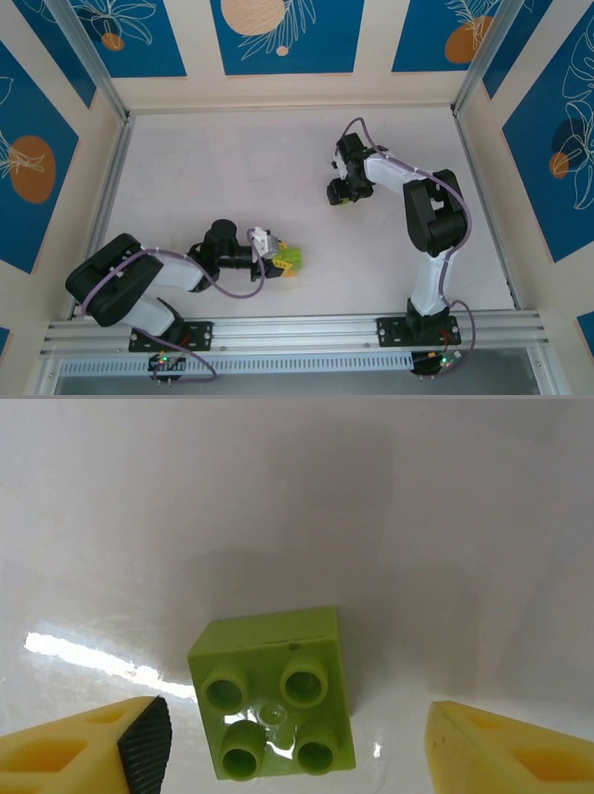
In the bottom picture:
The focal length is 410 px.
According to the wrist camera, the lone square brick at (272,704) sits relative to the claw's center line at 0.9cm up.
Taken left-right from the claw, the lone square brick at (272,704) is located 0.5cm to the left.
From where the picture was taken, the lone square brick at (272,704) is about 8.5cm away.
